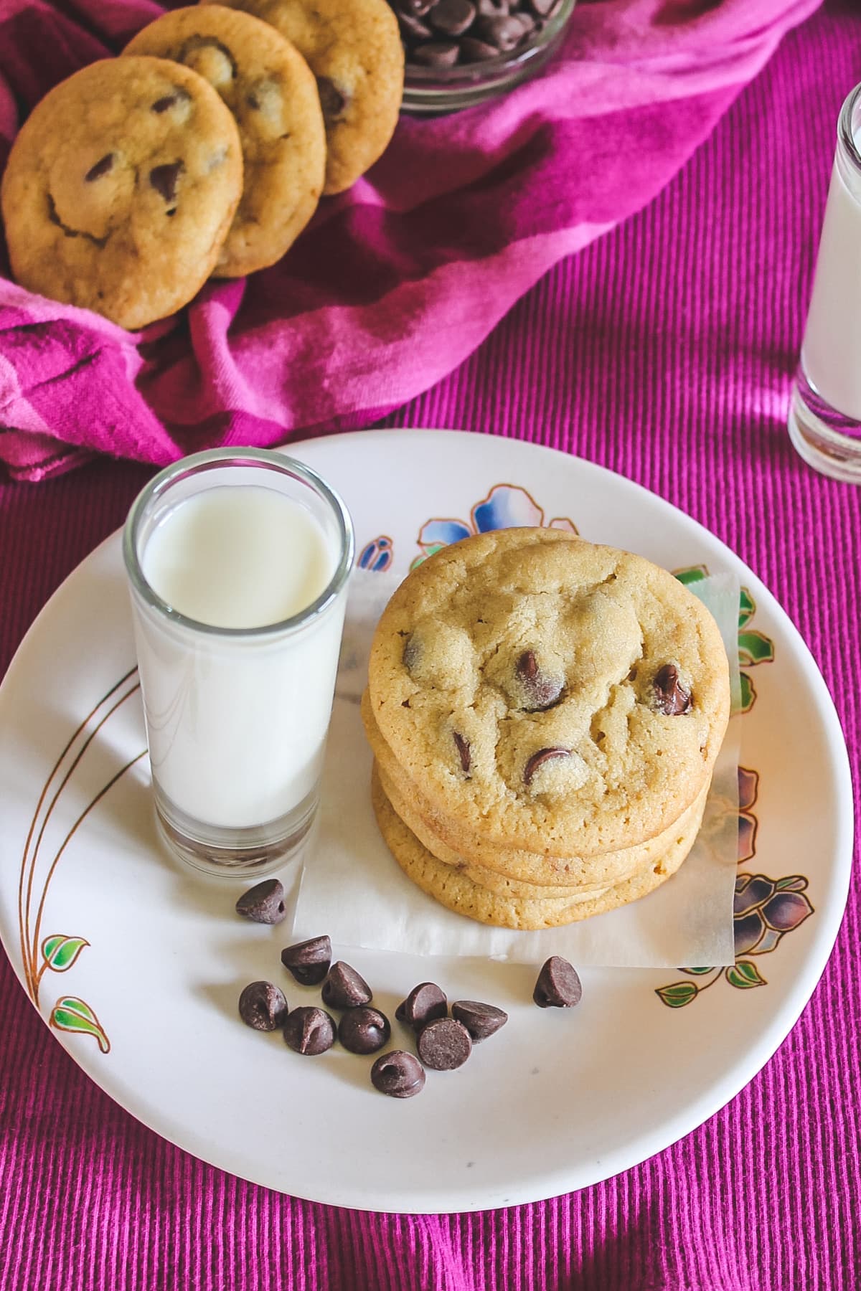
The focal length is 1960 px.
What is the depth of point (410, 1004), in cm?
40.5
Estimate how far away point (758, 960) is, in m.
0.41
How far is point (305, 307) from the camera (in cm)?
53.6
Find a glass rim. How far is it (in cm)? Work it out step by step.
Location: (226, 461)
Endpoints: (125, 526), (353, 549)
Span in pixels = √((353 − 125)² + (549 − 526)²) = 229 px
Actual span ≈ 4.4 cm
Depth = focal length × actual span / span in pixels = 1960 × 4.4 / 229 = 37.7 cm
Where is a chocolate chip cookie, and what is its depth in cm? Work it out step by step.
Location: (549, 691)
Endpoints: (379, 626), (717, 753)
Span in pixels = √((717 − 379)² + (753 − 626)²) = 361 px
Actual span ≈ 7.6 cm
Depth = focal length × actual span / span in pixels = 1960 × 7.6 / 361 = 41.3 cm
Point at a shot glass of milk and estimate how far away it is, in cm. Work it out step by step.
Location: (239, 650)
Endpoints: (235, 871), (239, 452)
Span in pixels = √((239 − 235)² + (871 − 452)²) = 419 px
Actual span ≈ 8.3 cm
Depth = focal length × actual span / span in pixels = 1960 × 8.3 / 419 = 38.8 cm
